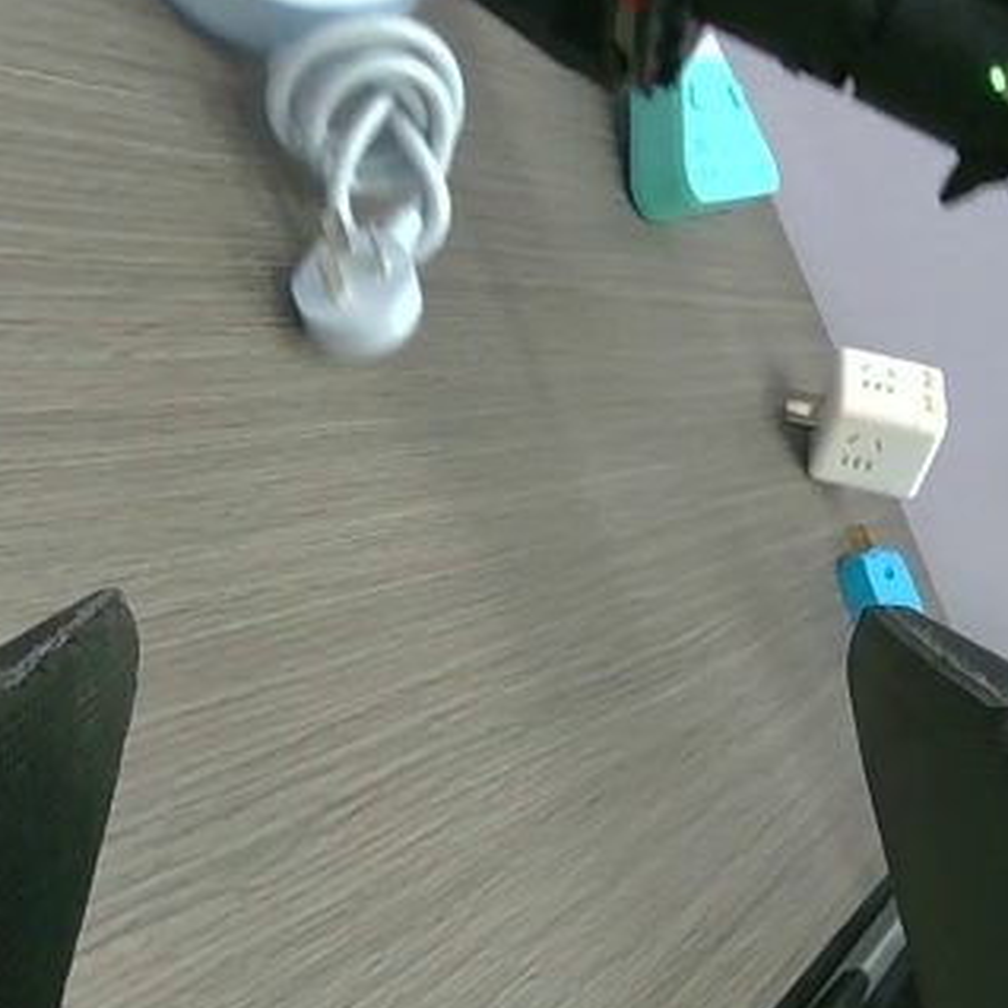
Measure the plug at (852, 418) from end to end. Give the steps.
Real size ≈ 8.5 cm
Endpoints: (787, 405), (942, 438)
Apparent size = √((942 - 787)² + (438 - 405)²) = 158 px
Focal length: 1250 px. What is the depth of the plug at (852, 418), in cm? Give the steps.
Distance from the camera = focal length × real size / apparent size = 1250 × 8.5 / 158 = 67.2 cm
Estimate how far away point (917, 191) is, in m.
0.806
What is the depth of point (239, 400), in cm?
34.0
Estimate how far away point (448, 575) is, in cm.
38.5
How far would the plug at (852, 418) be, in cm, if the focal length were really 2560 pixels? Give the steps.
Distance from the camera = focal length × real size / apparent size = 2560 × 8.5 / 158 = 137.7 cm
